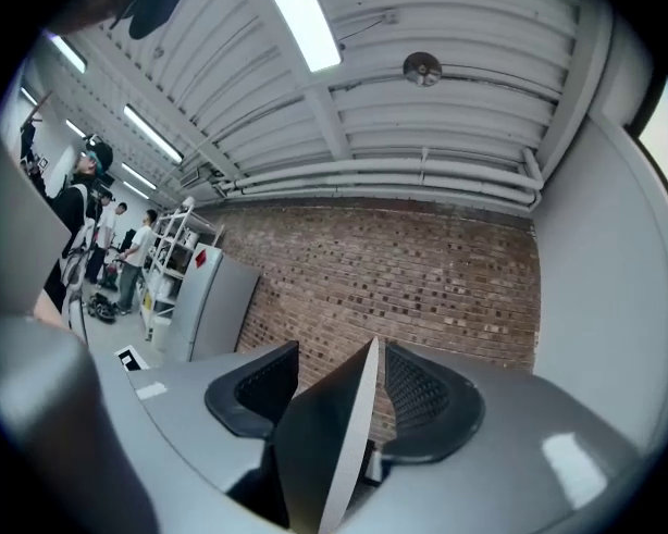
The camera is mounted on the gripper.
What's the depth to pixel (405,131), in feet?
=> 3.6ft
does pixel (431,135) sit further than 1.7ft away from the lens
(yes/no)
=> yes
Distance of pixel (267,201) from the lens, in feet?
=> 7.4ft
I want to know how far pixel (296,157) is from the camera. (Unit: feet)
=> 5.9ft
Which is farther away in this picture, pixel (259,195) or pixel (206,199)?
=> pixel (206,199)
From this vantage point, how far off is pixel (287,299), in feet?
=> 5.1ft
Now find how far pixel (259,195) is from pixel (296,157). (Unit: feet)
=> 2.5ft
